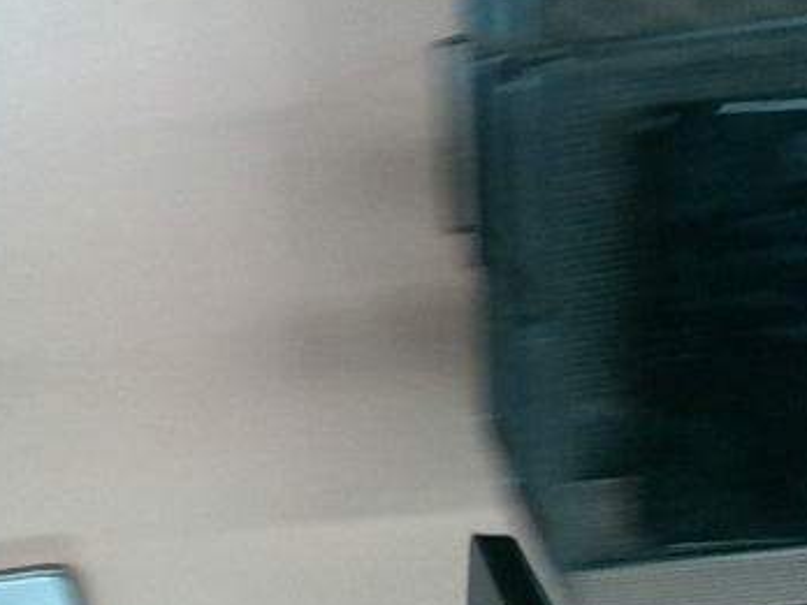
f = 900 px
Q: For the next grasp on the black phones at pixel (752, 318), shift left or shift right?
A: Right.
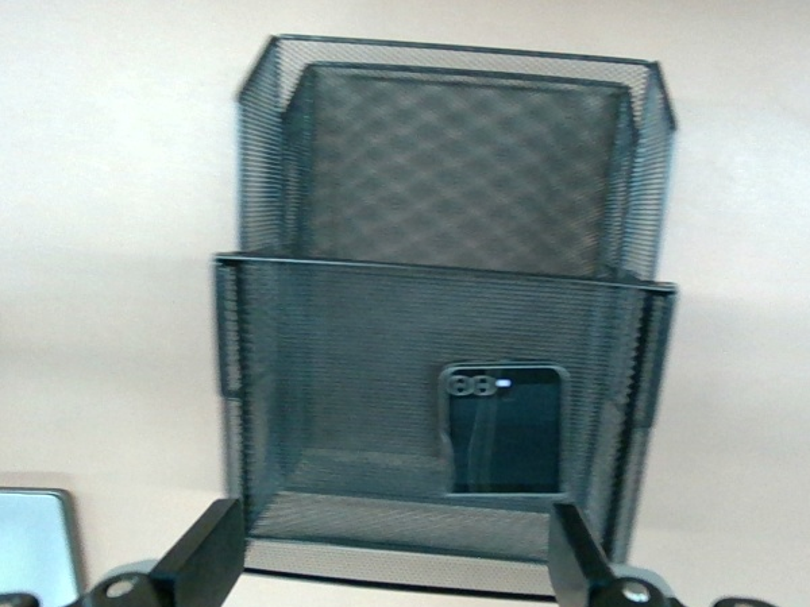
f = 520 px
Q: For the next grasp on the phone at pixel (502, 429), shift left or shift right?
A: Right.
